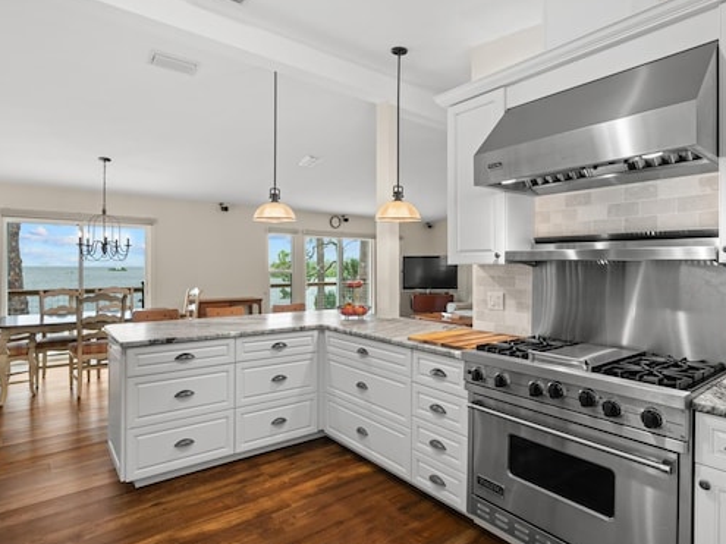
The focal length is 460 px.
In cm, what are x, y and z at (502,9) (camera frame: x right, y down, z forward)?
(82, -156, 269)

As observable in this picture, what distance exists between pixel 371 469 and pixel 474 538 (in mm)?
875

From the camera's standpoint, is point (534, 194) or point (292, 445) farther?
point (292, 445)

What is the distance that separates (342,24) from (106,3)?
134 centimetres

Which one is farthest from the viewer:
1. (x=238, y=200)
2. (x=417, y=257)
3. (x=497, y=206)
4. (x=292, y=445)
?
(x=417, y=257)

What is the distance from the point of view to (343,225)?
29.8ft

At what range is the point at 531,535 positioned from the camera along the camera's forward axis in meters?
1.99

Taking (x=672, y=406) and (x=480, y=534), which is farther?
(x=480, y=534)

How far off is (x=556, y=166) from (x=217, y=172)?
4.95 metres

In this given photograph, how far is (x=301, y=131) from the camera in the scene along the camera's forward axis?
5029 mm

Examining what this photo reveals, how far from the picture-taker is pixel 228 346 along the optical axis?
9.70ft

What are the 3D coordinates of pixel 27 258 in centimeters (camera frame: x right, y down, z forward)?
(-446, -18, 606)

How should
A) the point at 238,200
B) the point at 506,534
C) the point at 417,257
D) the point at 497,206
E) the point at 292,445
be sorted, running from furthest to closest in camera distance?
1. the point at 417,257
2. the point at 238,200
3. the point at 292,445
4. the point at 497,206
5. the point at 506,534

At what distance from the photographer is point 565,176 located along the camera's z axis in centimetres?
219

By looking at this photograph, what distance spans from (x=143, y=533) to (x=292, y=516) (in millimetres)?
721

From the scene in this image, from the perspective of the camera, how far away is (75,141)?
15.5 ft

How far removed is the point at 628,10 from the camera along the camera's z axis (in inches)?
86.9

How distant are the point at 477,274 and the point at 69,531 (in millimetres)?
2663

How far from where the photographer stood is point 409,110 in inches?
157

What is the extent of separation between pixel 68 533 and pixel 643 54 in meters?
3.48

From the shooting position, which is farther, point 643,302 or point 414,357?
point 414,357

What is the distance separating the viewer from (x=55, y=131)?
14.7 feet

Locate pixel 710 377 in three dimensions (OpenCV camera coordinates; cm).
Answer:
(136, 41, 180)
